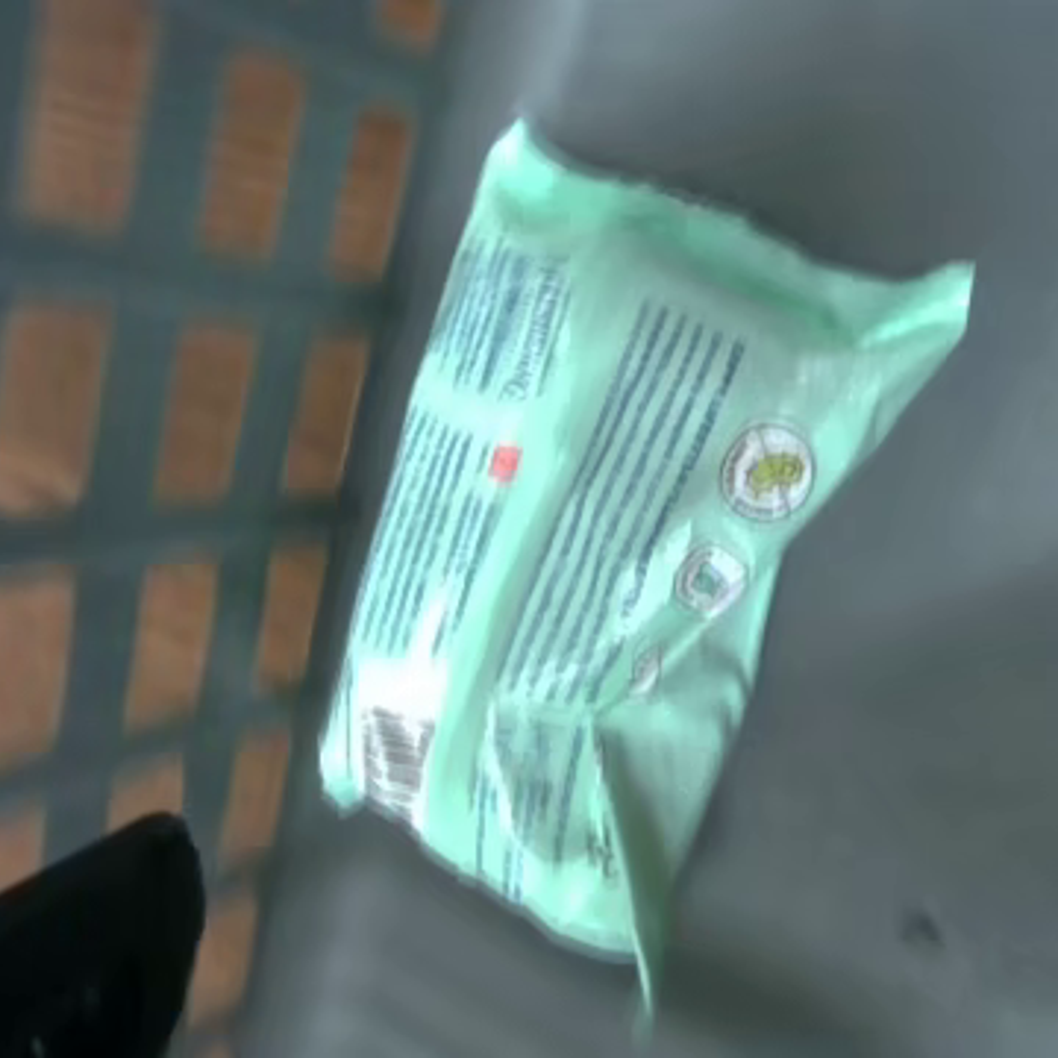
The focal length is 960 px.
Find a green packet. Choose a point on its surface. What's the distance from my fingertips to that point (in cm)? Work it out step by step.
Where the fingertips would meet: pixel (658, 870), depth ≈ 9.5 cm
Green packet: pixel (674, 371), depth ≈ 13.2 cm
Forward = object depth - fingertip depth = 13.2 - 9.5 = 3.7 cm
Right of the fingertips ≈ 0.2 cm
Down from the fingertips ≈ -5.6 cm
Distance = √(forward² + right² + down²) = √(3.7² + 0.2² + (-5.6)²) = 6.7 cm
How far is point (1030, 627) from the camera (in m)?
0.145
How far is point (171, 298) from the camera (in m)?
0.124
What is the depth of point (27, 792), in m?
0.134
